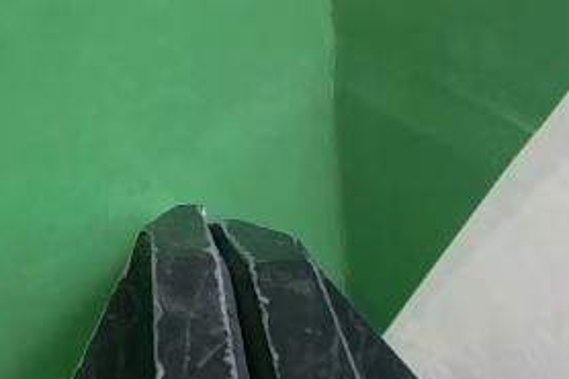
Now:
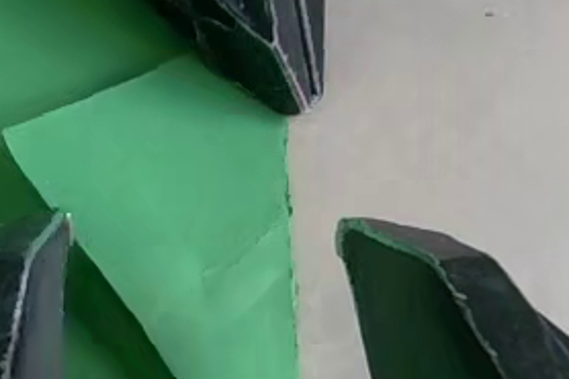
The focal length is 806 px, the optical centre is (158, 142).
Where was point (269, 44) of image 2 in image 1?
moved
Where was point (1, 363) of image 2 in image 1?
on the gripper
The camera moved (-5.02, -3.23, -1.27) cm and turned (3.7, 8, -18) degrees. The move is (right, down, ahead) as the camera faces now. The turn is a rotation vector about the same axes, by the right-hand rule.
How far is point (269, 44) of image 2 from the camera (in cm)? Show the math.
Match in image 1: it moved, so can't triangulate
Depth by eye ≈ 12.8 cm
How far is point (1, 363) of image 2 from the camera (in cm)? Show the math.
Match in image 1: it moves with the camera, so can't triangulate
Depth by eye ≈ 6.7 cm
